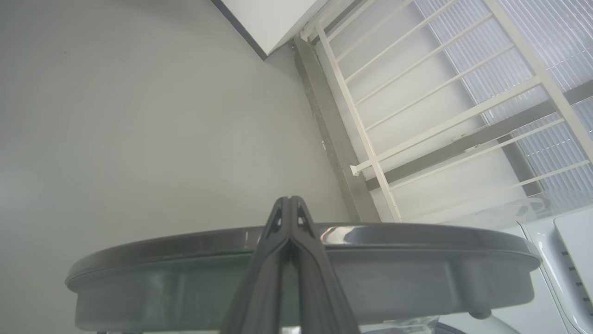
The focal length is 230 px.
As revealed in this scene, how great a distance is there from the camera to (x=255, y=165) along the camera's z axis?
860mm

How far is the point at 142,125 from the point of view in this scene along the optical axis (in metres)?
0.635

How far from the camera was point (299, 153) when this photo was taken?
108.7 cm

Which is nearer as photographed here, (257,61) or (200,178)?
(200,178)

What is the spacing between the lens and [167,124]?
685 millimetres

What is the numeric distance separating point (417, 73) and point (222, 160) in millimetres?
917

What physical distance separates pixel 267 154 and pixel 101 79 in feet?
1.861

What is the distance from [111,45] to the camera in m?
0.658

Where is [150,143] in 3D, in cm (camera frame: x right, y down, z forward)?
(-40.8, -5.1, 62.7)

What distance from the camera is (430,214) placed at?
0.967m

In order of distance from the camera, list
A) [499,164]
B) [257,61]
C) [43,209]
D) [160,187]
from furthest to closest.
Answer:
[257,61]
[499,164]
[160,187]
[43,209]

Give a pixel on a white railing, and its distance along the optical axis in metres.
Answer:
[417,93], 1.012 metres

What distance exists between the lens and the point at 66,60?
1.823 feet

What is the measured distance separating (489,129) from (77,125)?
50.74 inches

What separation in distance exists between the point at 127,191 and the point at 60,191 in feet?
0.399

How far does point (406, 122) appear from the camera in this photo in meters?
1.047

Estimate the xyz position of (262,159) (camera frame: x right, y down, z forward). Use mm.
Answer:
(-135, -9, 902)

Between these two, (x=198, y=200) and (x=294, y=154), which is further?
(x=294, y=154)
